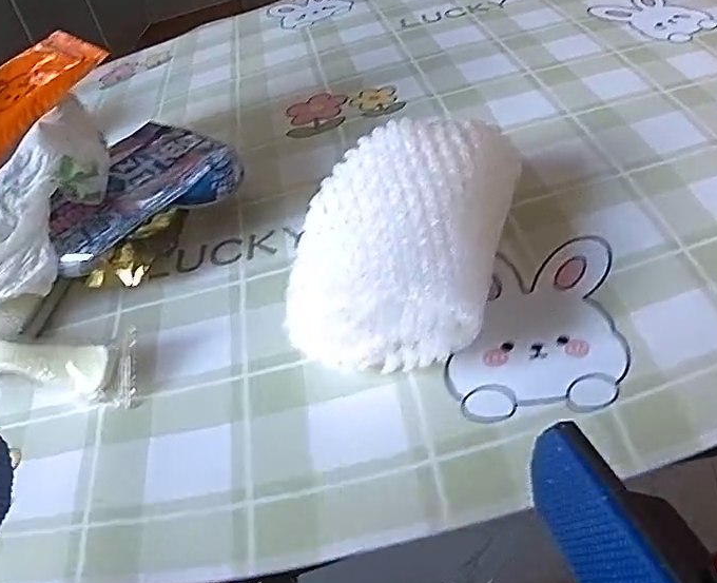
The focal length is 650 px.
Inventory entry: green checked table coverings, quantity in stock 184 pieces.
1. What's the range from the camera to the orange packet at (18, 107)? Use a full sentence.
The z-distance from the camera to the orange packet at (18, 107) is 297mm.
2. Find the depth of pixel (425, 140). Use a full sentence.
In this image, the depth of pixel (425, 140) is roughly 266mm.
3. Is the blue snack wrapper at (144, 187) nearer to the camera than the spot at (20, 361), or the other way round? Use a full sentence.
When the spot at (20, 361) and the blue snack wrapper at (144, 187) are compared by distance to the camera, the closer is the spot at (20, 361).
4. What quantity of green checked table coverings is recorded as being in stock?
184 pieces
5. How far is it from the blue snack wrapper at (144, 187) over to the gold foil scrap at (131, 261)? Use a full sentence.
The distance from the blue snack wrapper at (144, 187) to the gold foil scrap at (131, 261) is 41mm.
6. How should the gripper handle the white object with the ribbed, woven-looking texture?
It should close gently around the sides of the object, as it appears soft and could be squashed.
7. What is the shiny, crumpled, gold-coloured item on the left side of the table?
It appears to be a scrap of gold foil or a foil wrapper.
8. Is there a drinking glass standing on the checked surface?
No, there is not.
